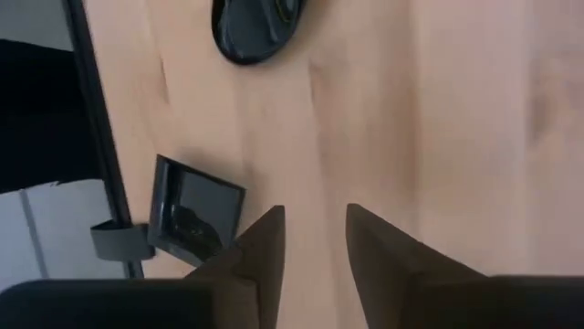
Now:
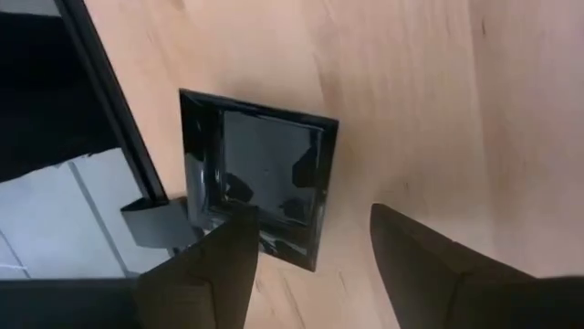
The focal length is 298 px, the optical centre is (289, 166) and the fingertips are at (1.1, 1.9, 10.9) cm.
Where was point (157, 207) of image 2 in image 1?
[123, 229]
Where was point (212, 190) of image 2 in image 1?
[167, 220]
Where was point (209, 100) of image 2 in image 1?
[175, 164]
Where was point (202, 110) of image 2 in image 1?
[169, 167]
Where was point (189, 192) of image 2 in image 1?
[151, 220]
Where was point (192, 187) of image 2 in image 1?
[154, 217]
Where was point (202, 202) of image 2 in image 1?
[159, 228]
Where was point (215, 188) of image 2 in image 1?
[170, 219]
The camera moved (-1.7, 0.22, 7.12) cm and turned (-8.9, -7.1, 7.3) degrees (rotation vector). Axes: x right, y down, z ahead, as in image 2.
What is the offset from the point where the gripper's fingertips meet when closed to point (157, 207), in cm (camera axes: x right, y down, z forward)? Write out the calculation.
In image 1: (123, 229)
Lens distortion: small
Without the rotation = (123, 229) rotated by (8.9, 7.1, -7.3) degrees = (177, 196)
Shift in x = 177 - 157 = 20 px
Pixels from centre = 177 - 289 = -112 px
Depth = (focal length · move right - pixels from centre · move ahead) / shift = (298 · (-1.7) - (-112) · 7.12) / 20 = (-506.6 - (-797.44)) / 20 = 290.84 / 20 = 14.5 cm
Right of the camera = (x - centre x) · depth / focal length = (157 - 289) · 14.5 / 298 = -6.4 cm
Down from the camera = (y - centre y) · depth / focal length = (207 - 166) · 14.5 / 298 = 2.0 cm
From the fingertips = (right, down, depth) - fingertips = (-6.4, 2.0, 14.5) - (1.1, 1.9, 10.9) = (-7.5, 0.1, 3.6) cm
Between the fingers? no
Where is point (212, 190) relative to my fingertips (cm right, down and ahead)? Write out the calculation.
In image 1: (167, 220)
Lens distortion: small
Without the rotation = (167, 220) rotated by (8.9, 7.1, -7.3) degrees = (214, 184)
Shift in y = 184 - 190 = -6 px, too small to triangulate
Depth ≈ 11.7 cm
Right of the camera = (x - centre x) · depth / focal length = (212 - 289) · 11.7 / 298 = -3.0 cm
Down from the camera = (y - centre y) · depth / focal length = (190 - 166) · 11.7 / 298 = 0.9 cm
From the fingertips = (right, down, depth) - fingertips = (-3.0, 0.9, 11.7) - (1.1, 1.9, 10.9) = (-4.1, -1.0, 0.8) cm
Between the fingers? maybe
